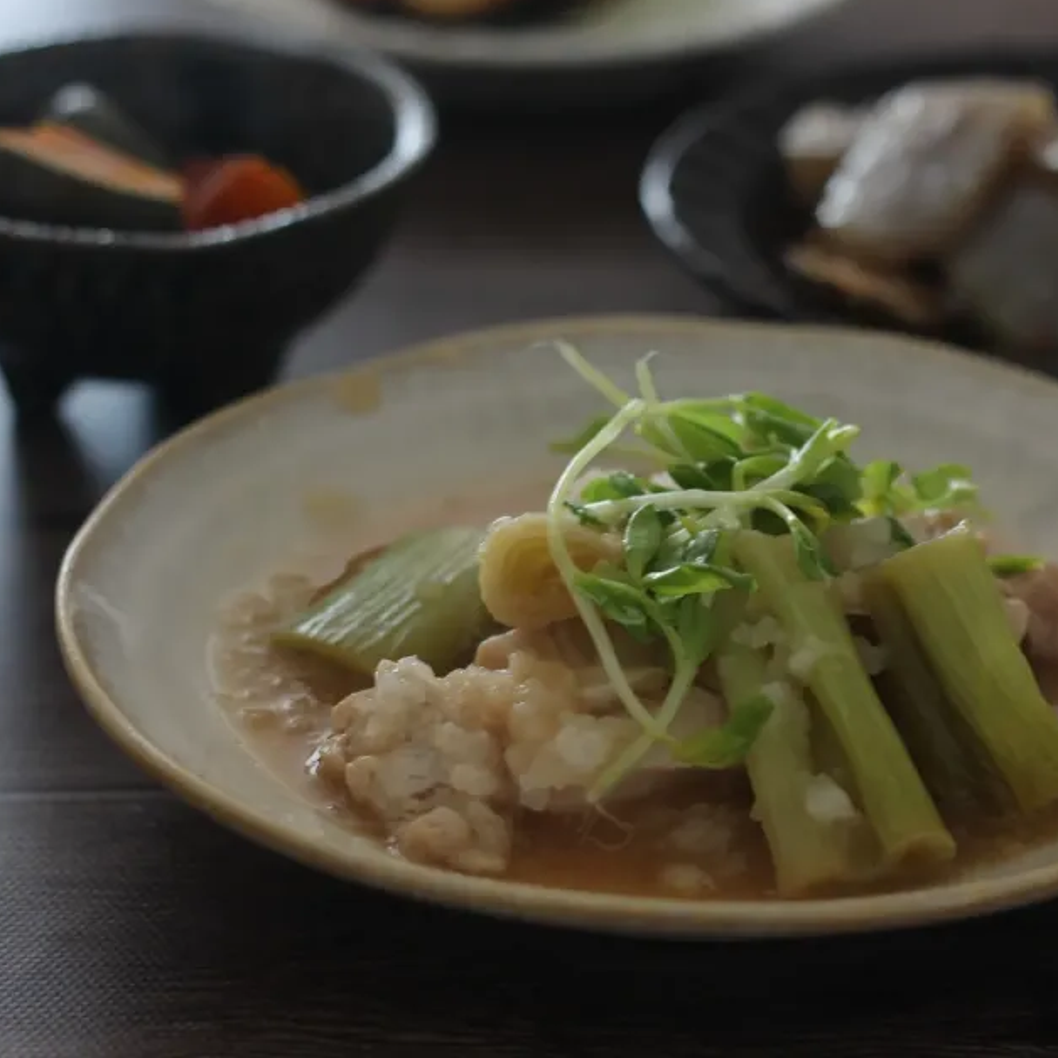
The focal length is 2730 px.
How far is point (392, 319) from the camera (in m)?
0.664
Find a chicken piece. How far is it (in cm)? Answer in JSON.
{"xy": [496, 744], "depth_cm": 45.7}
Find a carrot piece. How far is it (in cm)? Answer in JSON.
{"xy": [238, 193], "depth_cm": 60.4}
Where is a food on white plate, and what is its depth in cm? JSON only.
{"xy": [696, 672], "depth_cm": 46.0}
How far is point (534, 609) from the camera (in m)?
0.472
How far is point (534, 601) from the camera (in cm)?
47.1
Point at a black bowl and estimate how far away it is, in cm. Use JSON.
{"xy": [147, 277], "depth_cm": 55.9}
